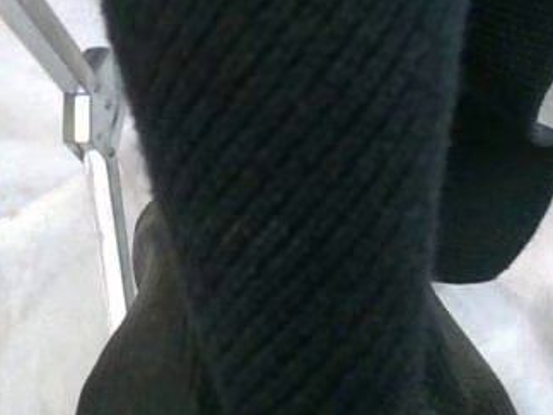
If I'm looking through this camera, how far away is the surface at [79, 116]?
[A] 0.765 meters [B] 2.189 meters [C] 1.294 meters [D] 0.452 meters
[D] 0.452 meters
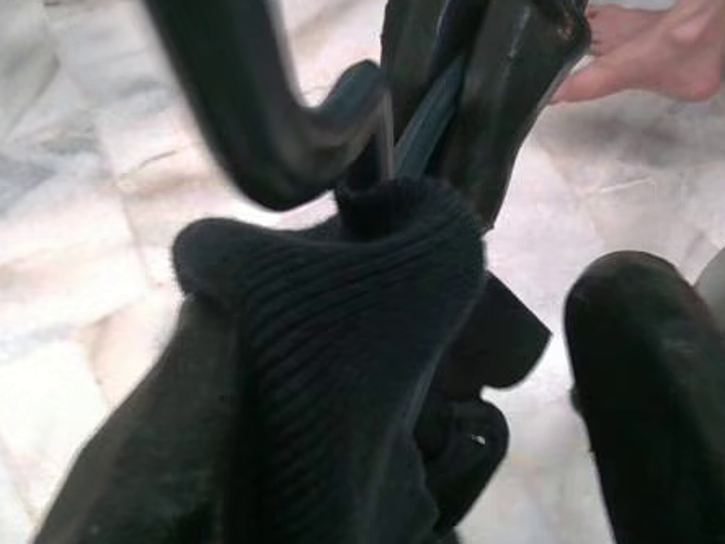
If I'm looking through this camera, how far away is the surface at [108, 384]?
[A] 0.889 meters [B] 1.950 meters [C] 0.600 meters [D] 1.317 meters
[A] 0.889 meters
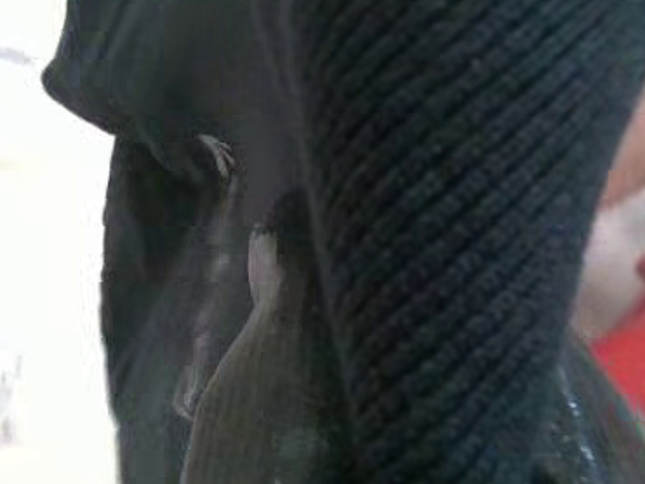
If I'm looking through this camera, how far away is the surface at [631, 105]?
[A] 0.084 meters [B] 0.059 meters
[B] 0.059 meters
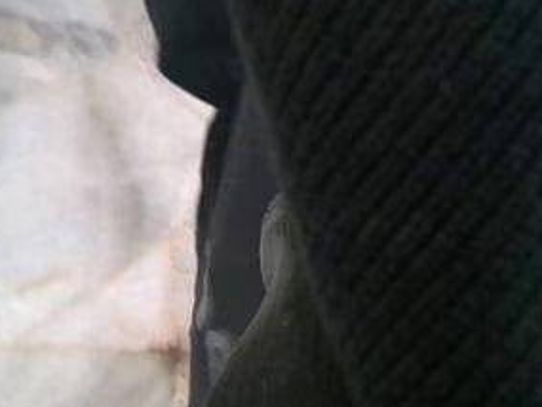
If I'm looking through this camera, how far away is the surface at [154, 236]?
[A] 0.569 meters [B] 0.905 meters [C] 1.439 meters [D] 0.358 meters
[B] 0.905 meters
